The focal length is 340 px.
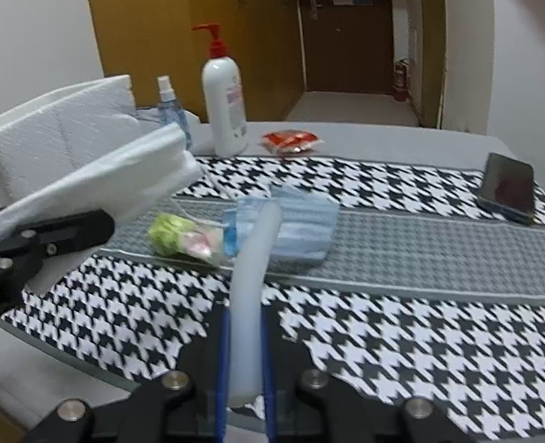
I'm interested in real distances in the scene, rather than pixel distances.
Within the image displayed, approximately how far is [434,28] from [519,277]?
2.667 metres

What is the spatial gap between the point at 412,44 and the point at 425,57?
711mm

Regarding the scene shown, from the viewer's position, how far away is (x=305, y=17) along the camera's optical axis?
3325mm

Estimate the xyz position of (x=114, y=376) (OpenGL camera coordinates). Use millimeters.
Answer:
(-110, -111, -205)

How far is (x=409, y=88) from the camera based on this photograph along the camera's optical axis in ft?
10.584

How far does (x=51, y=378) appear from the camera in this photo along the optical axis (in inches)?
7.79

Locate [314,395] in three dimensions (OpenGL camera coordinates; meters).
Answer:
(0.010, -0.039, -0.070)

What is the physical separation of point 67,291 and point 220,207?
191 millimetres

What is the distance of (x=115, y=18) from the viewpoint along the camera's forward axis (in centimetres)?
136.3

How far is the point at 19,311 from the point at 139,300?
0.135 meters

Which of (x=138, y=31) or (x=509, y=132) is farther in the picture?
(x=138, y=31)

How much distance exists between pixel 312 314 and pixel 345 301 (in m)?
0.028

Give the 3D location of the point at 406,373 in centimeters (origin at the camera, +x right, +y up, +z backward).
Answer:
(9.0, -9.8, -19.5)

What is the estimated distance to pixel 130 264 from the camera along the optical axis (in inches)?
12.16

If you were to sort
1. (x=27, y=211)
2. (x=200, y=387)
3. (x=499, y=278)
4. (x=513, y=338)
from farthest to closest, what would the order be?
(x=499, y=278) > (x=513, y=338) > (x=27, y=211) > (x=200, y=387)

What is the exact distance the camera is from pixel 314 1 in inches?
125.76

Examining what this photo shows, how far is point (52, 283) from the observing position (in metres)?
0.149

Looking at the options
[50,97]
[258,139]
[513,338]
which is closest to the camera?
[513,338]

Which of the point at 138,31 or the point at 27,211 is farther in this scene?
the point at 138,31

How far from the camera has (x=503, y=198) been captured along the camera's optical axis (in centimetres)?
33.2

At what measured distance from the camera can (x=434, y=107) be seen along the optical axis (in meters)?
2.479

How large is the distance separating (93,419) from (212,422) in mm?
27

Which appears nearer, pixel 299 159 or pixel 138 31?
pixel 299 159
